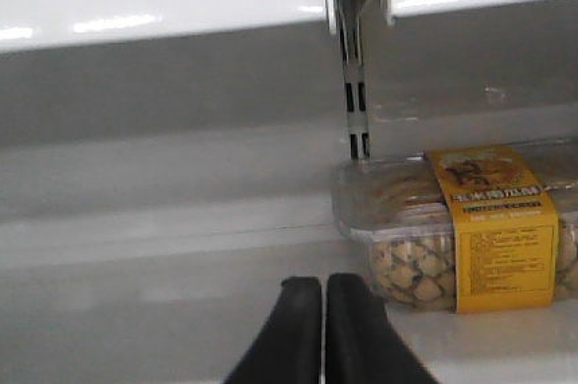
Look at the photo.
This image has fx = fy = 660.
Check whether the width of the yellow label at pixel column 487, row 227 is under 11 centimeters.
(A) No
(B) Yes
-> (B)
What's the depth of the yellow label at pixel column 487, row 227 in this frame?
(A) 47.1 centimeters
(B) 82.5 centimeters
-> (A)
